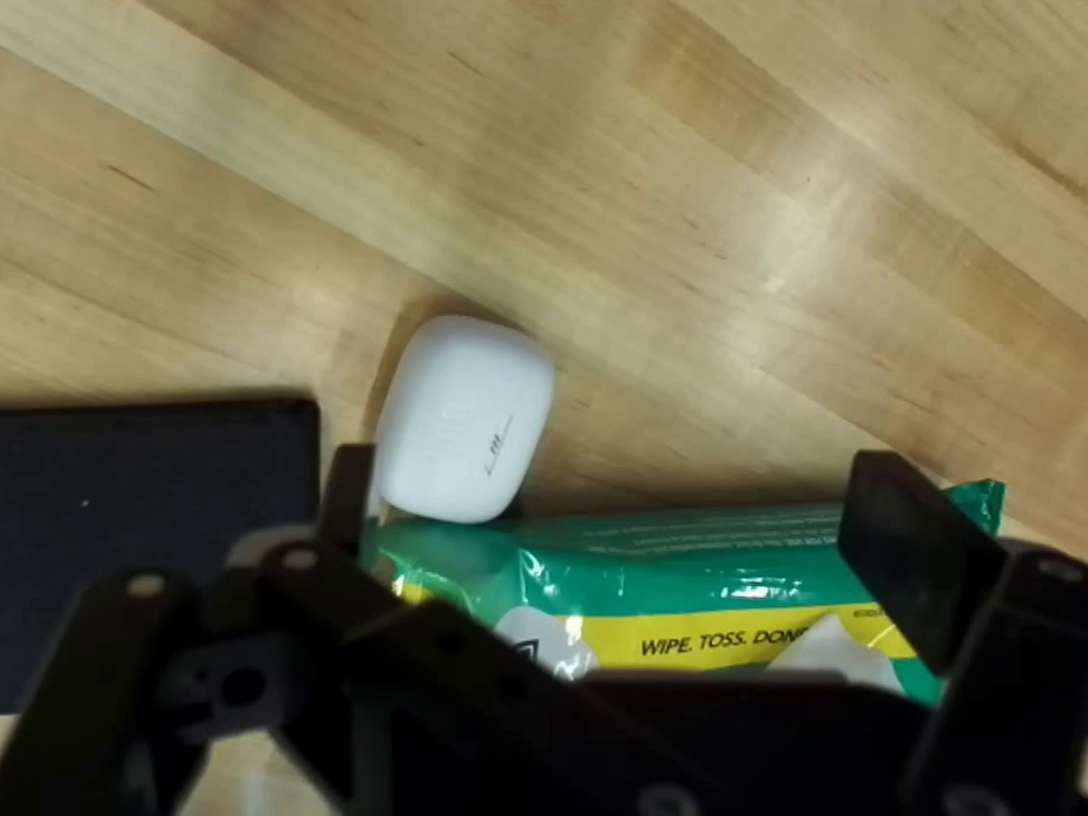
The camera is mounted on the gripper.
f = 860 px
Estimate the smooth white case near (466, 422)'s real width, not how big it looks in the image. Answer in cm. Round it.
roughly 5 cm

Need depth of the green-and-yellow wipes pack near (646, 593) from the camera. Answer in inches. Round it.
It's roughly 10 in from the lens.

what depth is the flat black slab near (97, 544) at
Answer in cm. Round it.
Maybe 25 cm.

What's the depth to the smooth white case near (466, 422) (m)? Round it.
Approximately 0.25 m.

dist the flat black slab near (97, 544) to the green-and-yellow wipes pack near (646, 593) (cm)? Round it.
Around 16 cm.

